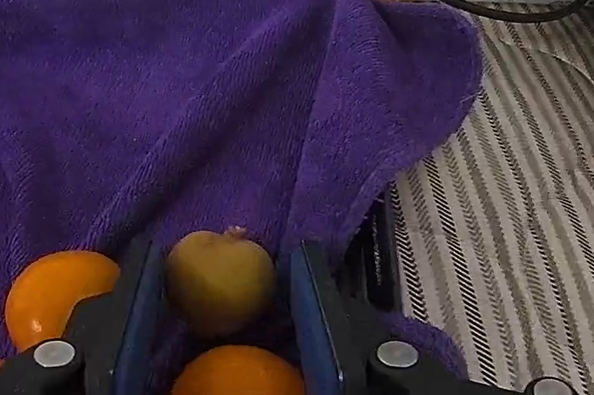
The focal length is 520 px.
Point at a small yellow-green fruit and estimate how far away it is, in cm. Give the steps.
Location: (220, 281)
Edges: (188, 235), (252, 321)
Size in the image = √((252 - 188)² + (321 - 235)²) = 107 px
Actual size ≈ 2.5 cm
Depth = focal length · actual size / size in the image = 520 · 2.5 / 107 = 12.1 cm
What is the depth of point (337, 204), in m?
0.126
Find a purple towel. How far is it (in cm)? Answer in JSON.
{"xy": [12, 97], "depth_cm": 19.4}
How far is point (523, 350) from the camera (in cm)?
12.0
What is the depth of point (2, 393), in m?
0.065
